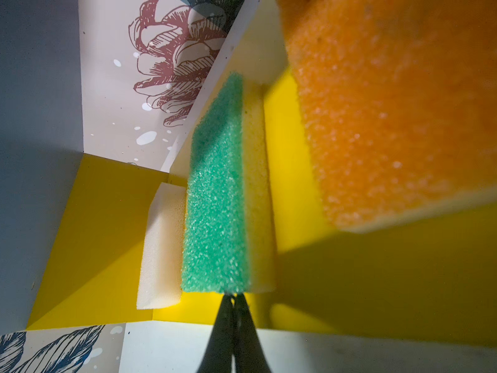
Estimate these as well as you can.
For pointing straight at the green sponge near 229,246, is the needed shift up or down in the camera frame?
Up

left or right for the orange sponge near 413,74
Right

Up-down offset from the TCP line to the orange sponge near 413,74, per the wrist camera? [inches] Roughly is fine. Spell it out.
Three inches up

